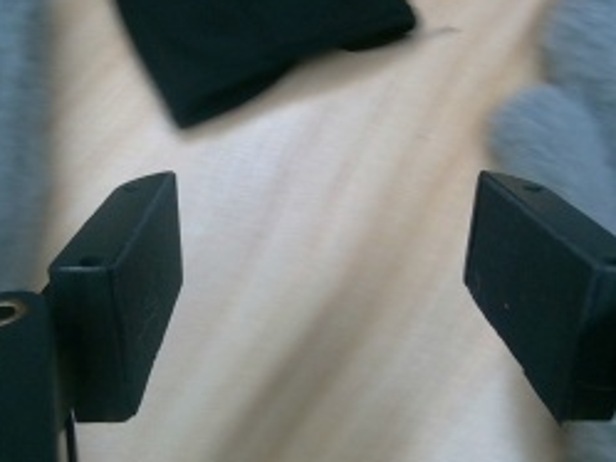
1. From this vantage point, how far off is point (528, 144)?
16.4 cm
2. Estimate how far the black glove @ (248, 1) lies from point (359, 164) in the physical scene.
6.8 cm
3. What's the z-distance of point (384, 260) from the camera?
16.2 cm
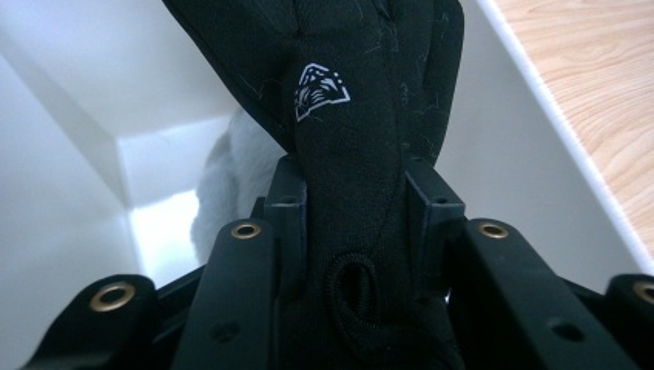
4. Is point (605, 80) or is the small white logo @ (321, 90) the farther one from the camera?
Point (605, 80)
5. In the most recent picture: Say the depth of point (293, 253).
8.4 cm
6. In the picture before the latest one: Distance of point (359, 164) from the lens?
17.3 cm
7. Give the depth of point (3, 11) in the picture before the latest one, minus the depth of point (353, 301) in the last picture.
7.2 cm
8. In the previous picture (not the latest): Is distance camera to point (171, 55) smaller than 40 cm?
Yep
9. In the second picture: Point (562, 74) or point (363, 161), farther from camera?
Point (562, 74)
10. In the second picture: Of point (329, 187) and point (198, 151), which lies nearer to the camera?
Point (329, 187)
